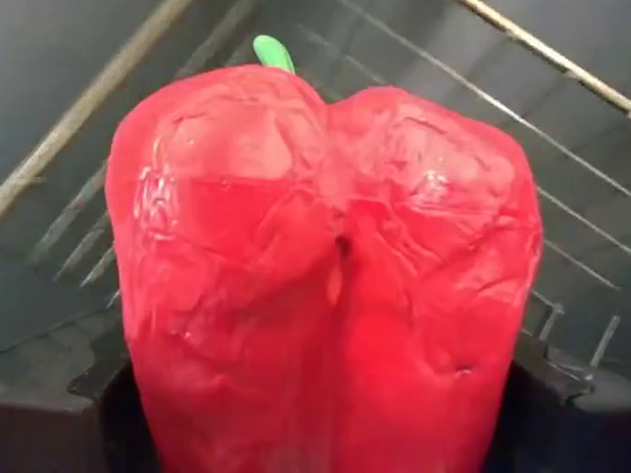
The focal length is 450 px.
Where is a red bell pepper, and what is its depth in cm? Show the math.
Location: (327, 266)
Edges: (118, 268), (537, 268)
Span in the image = 537 - 118 = 419 px
Real span ≈ 6.3 cm
Depth = focal length × real span / span in the image = 450 × 6.3 / 419 = 6.8 cm
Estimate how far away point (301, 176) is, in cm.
6.4
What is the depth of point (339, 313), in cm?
6.7
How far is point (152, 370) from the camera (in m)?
0.07
